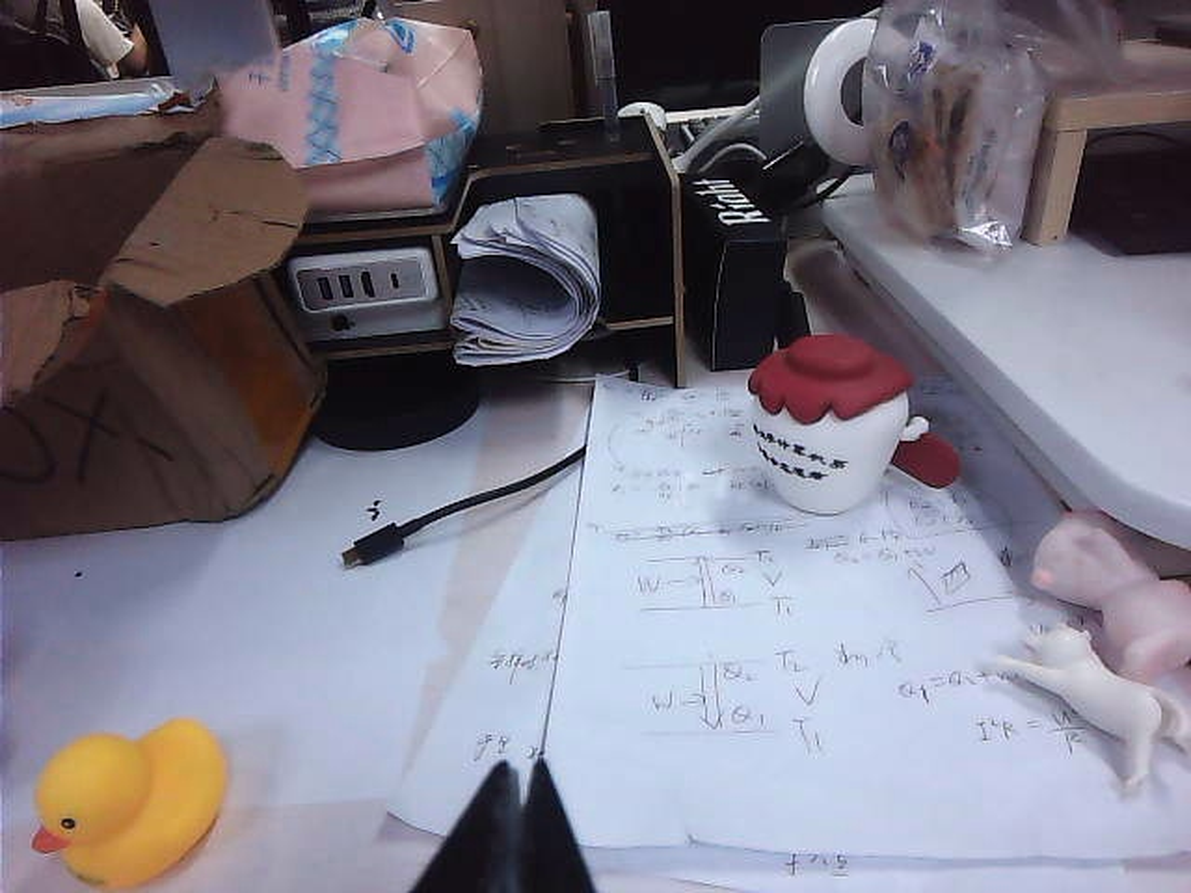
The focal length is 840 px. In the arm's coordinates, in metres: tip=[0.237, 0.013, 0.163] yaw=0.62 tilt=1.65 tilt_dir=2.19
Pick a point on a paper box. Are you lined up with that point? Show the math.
Paper box: at (162, 386)
Where the gripper would land if lowered straight down: below the image
Gap right in the image ≈ -0.188 m
Gap up in the image ≈ 0.257 m
Image right, in the arm's axes = (cos(yaw), sin(yaw)) = (cos(0.62), sin(0.62)) = (0.814, 0.581)
Image up, in the arm's axes = (-sin(yaw), cos(yaw)) = (-0.581, 0.814)
Move = gap right × image right + gap up × image up = -0.188 × (0.814, 0.581) + 0.257 × (-0.581, 0.814) = (-0.302, 0.100) m
New position = tip + move = (0.237, 0.013) + (-0.302, 0.100) = (-0.065, 0.113) m
Distance to move = √((-0.302)² + 0.100²) = 0.318 m
Lined up (within 0.02 m)? 0.318 ≥ 0.02, so no
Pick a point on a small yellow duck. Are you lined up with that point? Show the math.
Small yellow duck: at (125, 808)
Where the gripper would land if lowered straight down: below the image
Gap right in the image ≈ -0.138 m
Gap up in the image ≈ 0.095 m
Image right, in the arm's axes = (cos(yaw), sin(yaw)) = (cos(0.62), sin(0.62)) = (0.814, 0.581)
Image up, in the arm's axes = (-sin(yaw), cos(yaw)) = (-0.581, 0.814)
Move = gap right × image right + gap up × image up = -0.138 × (0.814, 0.581) + 0.095 × (-0.581, 0.814) = (-0.168, -0.003) m
New position = tip + move = (0.237, 0.013) + (-0.168, -0.003) = (0.069, 0.010) m
Distance to move = √((-0.168)² + (-0.003)²) = 0.168 m
Lined up (within 0.02 m)? 0.168 ≥ 0.02, so no
